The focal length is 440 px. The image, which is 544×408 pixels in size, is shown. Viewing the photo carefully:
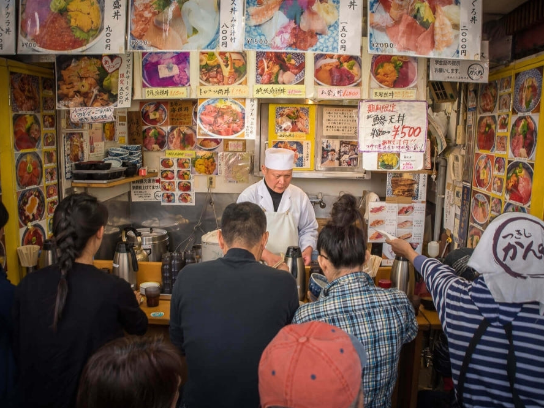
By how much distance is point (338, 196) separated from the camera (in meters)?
5.75

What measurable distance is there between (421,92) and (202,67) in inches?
72.7

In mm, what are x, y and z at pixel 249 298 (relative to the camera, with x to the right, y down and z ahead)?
(-102, 431, 2012)

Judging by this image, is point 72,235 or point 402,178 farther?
point 402,178

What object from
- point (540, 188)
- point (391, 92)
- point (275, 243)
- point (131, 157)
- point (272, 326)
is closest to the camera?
point (272, 326)

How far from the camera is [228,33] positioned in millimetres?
3081

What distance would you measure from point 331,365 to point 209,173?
479 cm

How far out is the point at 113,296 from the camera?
2.18 metres

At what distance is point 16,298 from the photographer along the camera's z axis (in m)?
2.16

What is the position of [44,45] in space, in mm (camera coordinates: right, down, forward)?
(-1655, -1157, 3244)

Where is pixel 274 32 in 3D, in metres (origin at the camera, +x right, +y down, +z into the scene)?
(0.02, -1.20, 3.07)

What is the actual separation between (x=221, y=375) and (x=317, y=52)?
2.21m

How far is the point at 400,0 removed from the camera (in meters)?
3.06

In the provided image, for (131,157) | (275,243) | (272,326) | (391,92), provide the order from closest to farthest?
(272,326) → (391,92) → (275,243) → (131,157)

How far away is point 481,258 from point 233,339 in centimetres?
116

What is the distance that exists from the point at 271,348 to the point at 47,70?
145 inches

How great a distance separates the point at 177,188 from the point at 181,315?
12.8ft

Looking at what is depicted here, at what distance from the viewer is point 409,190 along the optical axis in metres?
5.03

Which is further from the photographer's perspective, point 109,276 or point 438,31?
point 438,31

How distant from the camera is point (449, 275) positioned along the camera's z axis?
7.29 ft

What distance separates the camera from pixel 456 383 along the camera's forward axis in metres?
2.02

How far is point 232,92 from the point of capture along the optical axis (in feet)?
12.2

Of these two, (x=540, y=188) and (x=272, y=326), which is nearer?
(x=272, y=326)
